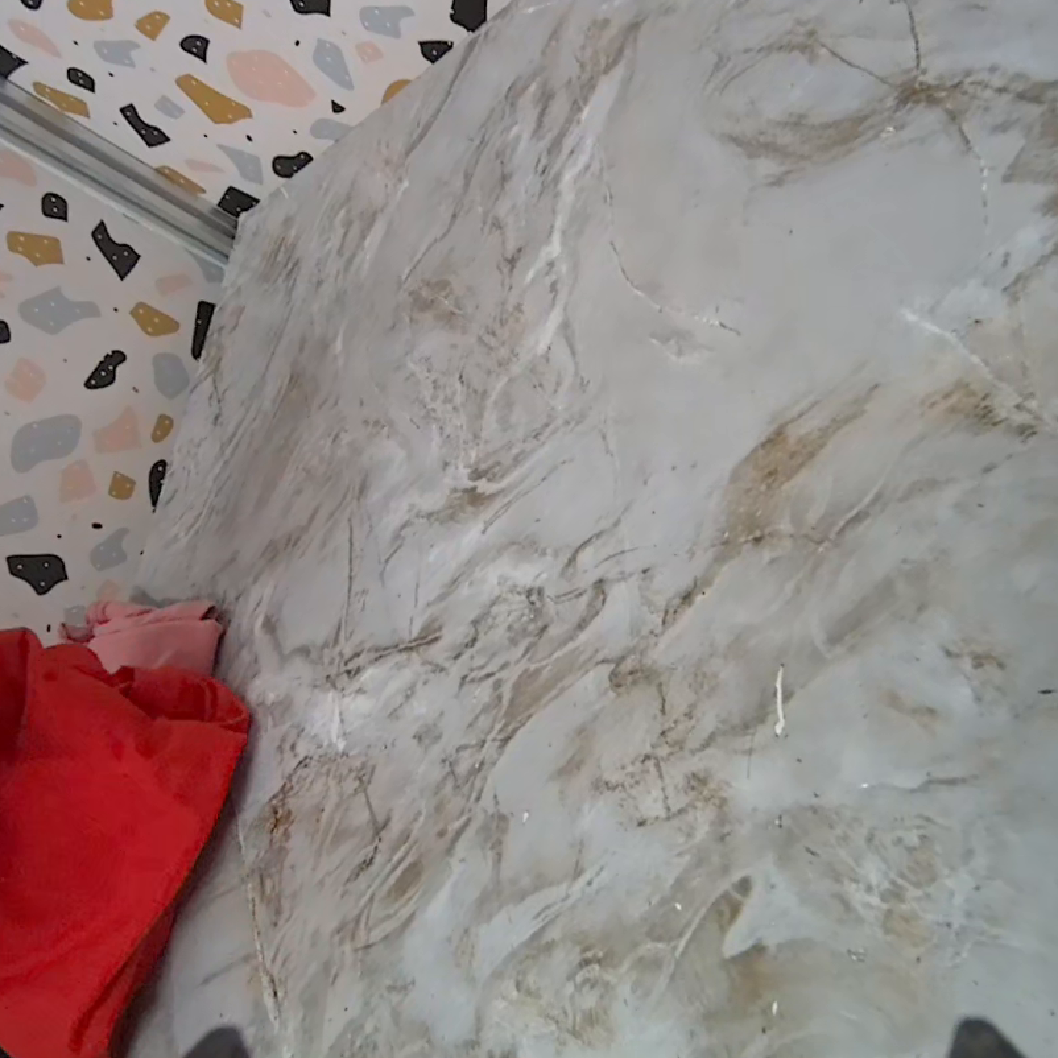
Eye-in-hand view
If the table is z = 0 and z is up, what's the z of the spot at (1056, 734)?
Its height is 0.0 cm.
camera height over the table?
It's 22.0 cm up.
